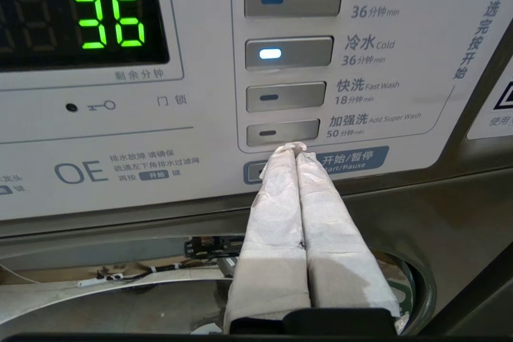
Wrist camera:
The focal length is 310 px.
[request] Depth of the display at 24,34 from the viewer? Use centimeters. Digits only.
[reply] 7.8
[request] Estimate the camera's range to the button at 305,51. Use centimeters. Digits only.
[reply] 9.0
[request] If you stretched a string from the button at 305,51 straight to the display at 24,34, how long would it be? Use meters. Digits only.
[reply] 0.074
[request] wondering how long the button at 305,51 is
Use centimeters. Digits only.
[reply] 2.5
